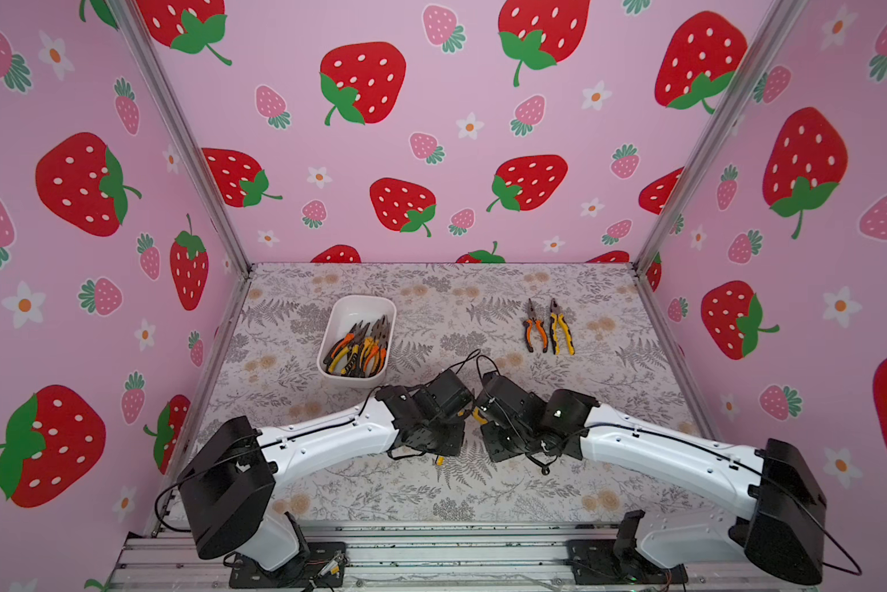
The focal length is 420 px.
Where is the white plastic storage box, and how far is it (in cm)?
(345, 312), 107.9 cm
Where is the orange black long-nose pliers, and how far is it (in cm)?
(533, 320), 109.4 cm
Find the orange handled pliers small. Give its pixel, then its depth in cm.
(378, 346), 101.8 cm
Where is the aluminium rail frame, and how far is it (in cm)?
(485, 573), 74.6 cm
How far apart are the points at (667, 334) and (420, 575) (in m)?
0.88
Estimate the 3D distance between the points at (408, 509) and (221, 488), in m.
0.46
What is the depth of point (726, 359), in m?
0.92
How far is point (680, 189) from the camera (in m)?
1.05
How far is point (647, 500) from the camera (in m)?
0.83
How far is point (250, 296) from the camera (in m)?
1.17
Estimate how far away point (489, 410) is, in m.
0.62
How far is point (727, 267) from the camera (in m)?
0.92
